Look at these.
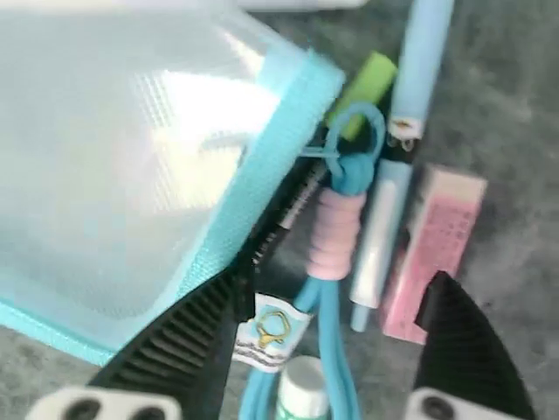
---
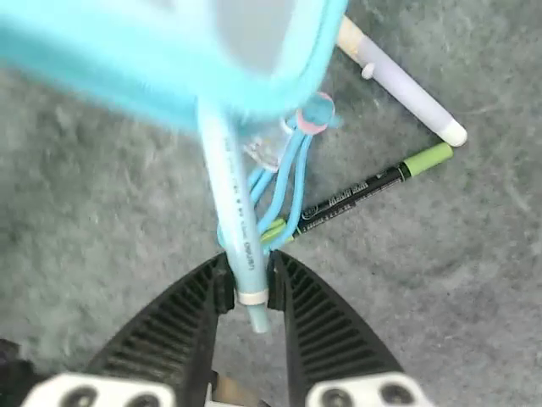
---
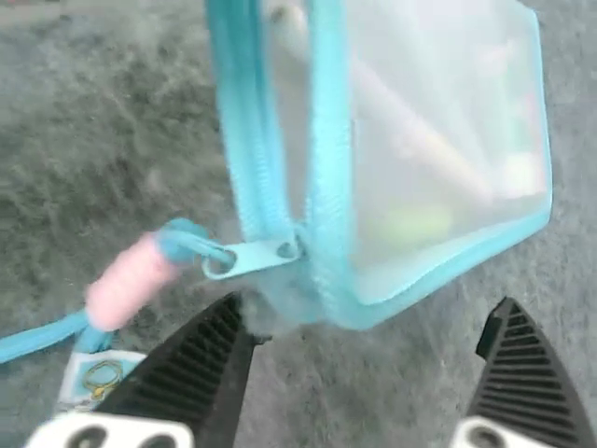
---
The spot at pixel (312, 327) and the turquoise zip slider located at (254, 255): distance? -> 4.1 inches
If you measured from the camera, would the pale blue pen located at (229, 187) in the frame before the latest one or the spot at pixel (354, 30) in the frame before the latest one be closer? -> the pale blue pen located at (229, 187) in the frame before the latest one
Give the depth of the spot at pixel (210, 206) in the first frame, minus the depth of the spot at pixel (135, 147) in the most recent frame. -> -1.6 inches
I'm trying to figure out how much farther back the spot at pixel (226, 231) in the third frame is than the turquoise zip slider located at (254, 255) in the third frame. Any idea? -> 3.4 inches
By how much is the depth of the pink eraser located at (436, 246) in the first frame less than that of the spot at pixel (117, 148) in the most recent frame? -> 1.9 inches
